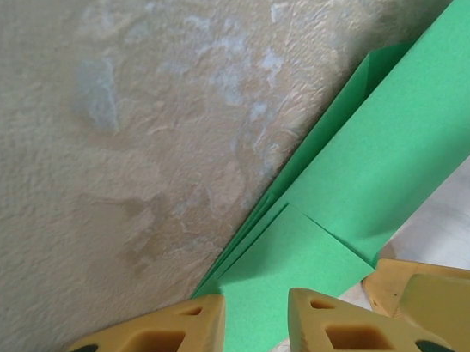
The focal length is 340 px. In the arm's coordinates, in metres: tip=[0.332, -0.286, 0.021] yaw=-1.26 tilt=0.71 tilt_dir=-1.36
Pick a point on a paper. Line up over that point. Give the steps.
Paper: at (391, 149)
Where the gripper would land: (242, 294)
Offset right in the picture: about 0.060 m
Offset up in the picture: about 0.031 m
Picture right, in the arm's axes = (cos(yaw), sin(yaw)) = (cos(-1.26), sin(-1.26)) = (0.306, -0.952)
Picture up, in the arm's axes = (-sin(yaw), cos(yaw)) = (0.952, 0.306)
Move = offset right * picture right + offset up * picture up = 0.060 * (0.306, -0.952) + 0.031 * (0.952, 0.306) = (0.048, -0.048) m
New position = tip + move = (0.332, -0.286) + (0.048, -0.048) = (0.380, -0.334) m
Length of the move = sqrt(0.048^2 + (-0.048)^2) = 0.068 m
Lined up before the move (within 0.02 m)? 0.068 >= 0.02, so no
